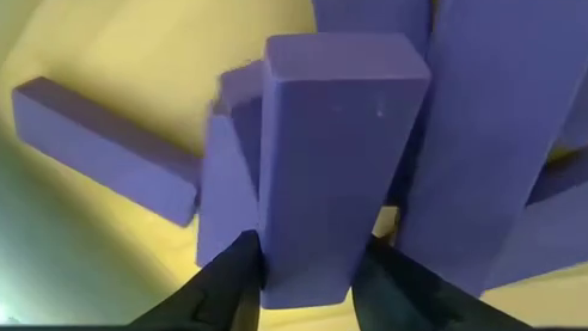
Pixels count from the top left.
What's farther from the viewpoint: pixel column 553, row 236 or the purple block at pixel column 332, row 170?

pixel column 553, row 236

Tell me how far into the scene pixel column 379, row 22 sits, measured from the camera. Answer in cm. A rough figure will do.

8 centimetres, roughly.

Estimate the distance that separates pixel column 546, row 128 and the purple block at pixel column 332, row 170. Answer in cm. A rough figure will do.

roughly 4 centimetres

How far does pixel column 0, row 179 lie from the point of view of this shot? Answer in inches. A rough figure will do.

I'd say 6 inches.

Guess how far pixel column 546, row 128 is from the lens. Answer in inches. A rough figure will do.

Estimated at 3 inches.

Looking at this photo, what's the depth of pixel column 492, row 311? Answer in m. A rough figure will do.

I'd say 0.07 metres.

